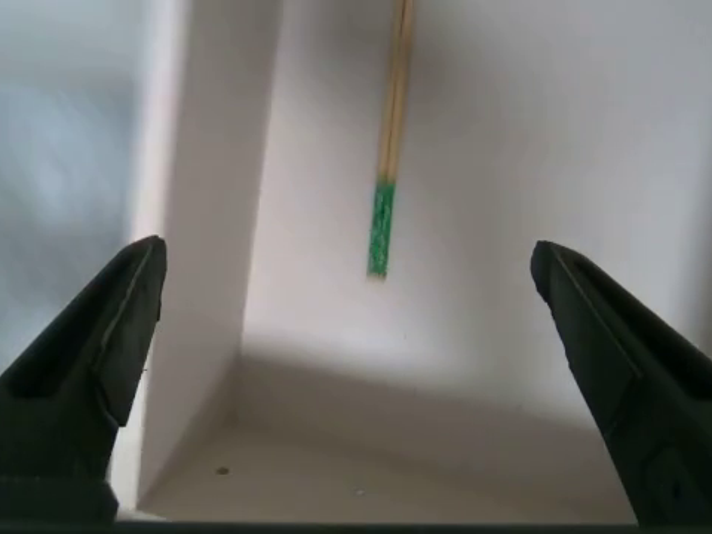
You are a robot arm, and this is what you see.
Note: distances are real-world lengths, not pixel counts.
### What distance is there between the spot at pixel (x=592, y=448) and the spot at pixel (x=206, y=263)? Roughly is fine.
299 mm

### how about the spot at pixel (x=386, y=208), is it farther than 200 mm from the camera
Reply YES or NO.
YES

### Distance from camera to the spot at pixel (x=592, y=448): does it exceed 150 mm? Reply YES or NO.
YES

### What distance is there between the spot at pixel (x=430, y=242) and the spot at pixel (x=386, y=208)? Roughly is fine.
41 mm

